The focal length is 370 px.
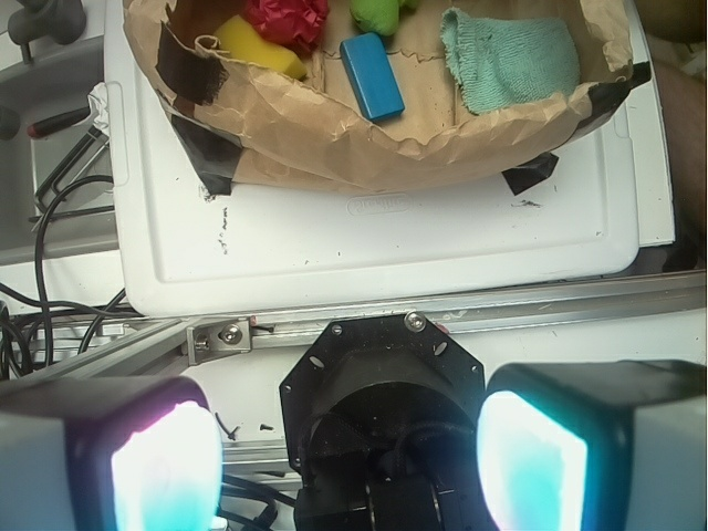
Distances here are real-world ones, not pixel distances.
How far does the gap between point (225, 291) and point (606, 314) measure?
31.6 cm

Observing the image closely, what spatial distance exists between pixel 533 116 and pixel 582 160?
0.164 m

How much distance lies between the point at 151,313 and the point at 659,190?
1.478ft

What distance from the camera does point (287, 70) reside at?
0.264 meters

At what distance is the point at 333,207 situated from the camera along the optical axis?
0.303 metres

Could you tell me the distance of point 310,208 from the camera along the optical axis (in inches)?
11.95

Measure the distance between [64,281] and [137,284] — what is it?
0.095 metres

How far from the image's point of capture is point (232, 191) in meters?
0.307

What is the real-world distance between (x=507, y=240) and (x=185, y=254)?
26.8 cm

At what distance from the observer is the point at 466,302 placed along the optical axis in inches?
11.62

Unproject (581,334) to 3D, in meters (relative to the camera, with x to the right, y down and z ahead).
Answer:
(0.202, 0.053, 0.291)

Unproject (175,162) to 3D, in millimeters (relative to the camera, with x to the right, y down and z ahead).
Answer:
(-139, -93, 310)

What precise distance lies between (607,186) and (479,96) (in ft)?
0.446

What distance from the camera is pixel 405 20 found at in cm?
29.2

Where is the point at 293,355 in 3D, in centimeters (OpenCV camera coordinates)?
(-3.5, 7.1, 30.3)

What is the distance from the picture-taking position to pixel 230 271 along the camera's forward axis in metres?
0.303

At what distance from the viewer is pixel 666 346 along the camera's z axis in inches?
11.36

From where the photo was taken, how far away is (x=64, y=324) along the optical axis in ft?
1.069
